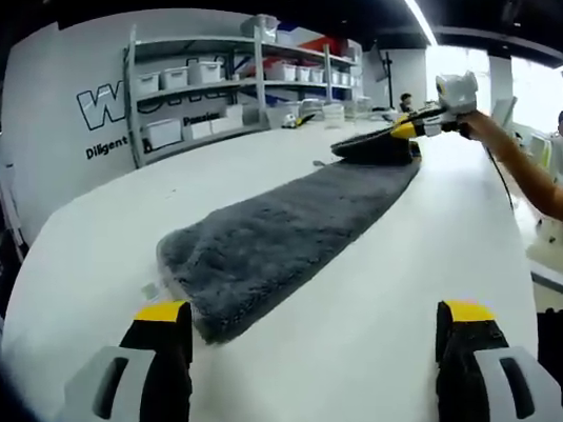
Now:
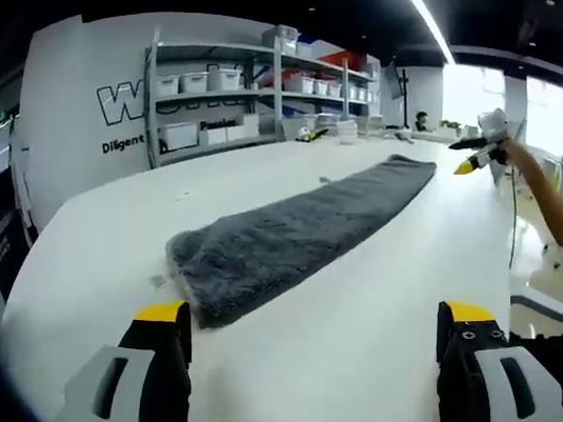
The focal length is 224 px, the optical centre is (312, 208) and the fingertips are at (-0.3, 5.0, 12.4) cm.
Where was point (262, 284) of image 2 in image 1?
[272, 284]
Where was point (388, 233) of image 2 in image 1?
[395, 215]
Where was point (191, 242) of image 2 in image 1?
[184, 241]
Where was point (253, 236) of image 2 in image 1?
[252, 228]
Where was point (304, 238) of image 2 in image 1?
[309, 226]
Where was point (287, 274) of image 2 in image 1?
[298, 268]
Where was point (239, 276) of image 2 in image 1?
[243, 276]
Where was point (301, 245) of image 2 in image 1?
[308, 234]
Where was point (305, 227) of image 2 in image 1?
[309, 214]
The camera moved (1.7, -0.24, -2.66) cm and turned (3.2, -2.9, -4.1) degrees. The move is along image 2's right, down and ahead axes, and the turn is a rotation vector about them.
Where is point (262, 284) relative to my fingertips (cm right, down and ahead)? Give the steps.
Match in image 1: (272, 284)
Lens distortion: small
Without the rotation = (272, 284) rotated by (-3.2, 2.9, 4.1) degrees = (277, 295)
Shift in x = 277 − 262 = 15 px
Pixels from centre = 277 − 312 = -35 px
Depth = (focal length × move right − pixels from centre × move ahead) / shift = (224 × 1.7 − (-35) × (-2.66)) / 15 = (380.8 − 93.1) / 15 = 287.7 / 15 = 19.2 cm
Right of the camera ≈ -4.6 cm
Down from the camera ≈ 7.0 cm
Offset = (right, down, depth) − fingertips = (-4.6, 7.0, 19.2) − (-0.3, 5.0, 12.4) = (-4.3, 2.0, 6.8) cm
Between the fingers? no
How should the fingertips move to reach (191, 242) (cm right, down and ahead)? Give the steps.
Match in image 1: (184, 241)
Lens distortion: too large to triangulate
Depth ≈ 24.2 cm
Right of the camera ≈ -14.7 cm
Down from the camera ≈ 4.1 cm
Offset = (right, down, depth) − fingertips = (-14.7, 4.1, 24.2) − (-0.3, 5.0, 12.4) = (-14.4, -0.9, 11.8) cm
Between the fingers? no
